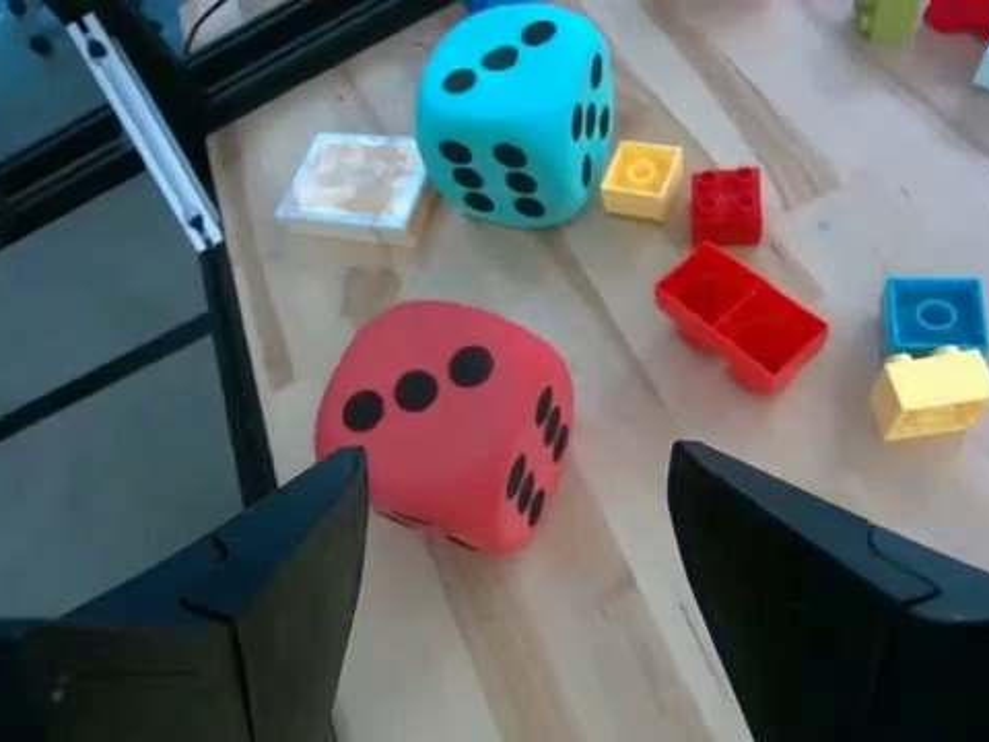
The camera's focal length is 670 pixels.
The gap from the gripper tips to the red-pink die is around 130 millimetres.
